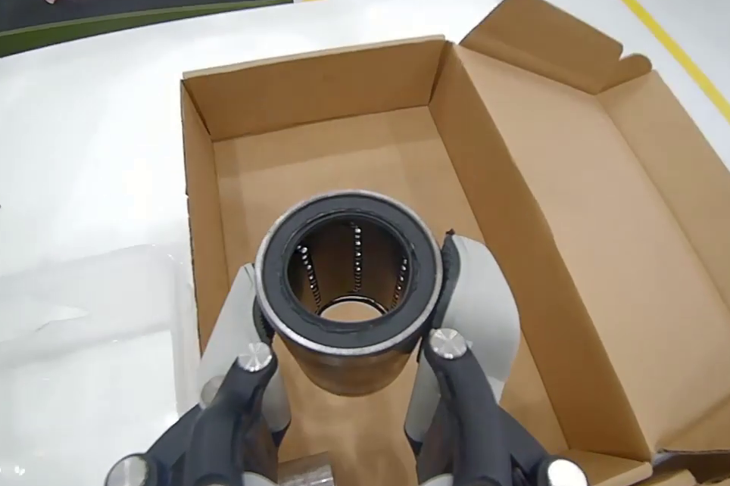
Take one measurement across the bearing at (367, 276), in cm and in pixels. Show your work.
True span ≈ 5.4 cm
Edge pixels: (281, 338), (430, 233)
Span in the image = √((430 - 281)² + (338 - 233)²) = 182 px
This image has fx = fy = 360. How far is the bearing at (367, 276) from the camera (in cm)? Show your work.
Depth = focal length · true span / span in the image = 360 · 5.4 / 182 = 10.7 cm
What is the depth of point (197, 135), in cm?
26.4
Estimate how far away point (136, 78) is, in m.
0.34
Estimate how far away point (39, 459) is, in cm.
21.5
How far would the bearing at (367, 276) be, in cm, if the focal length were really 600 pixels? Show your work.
Depth = focal length · true span / span in the image = 600 · 5.4 / 182 = 17.8 cm
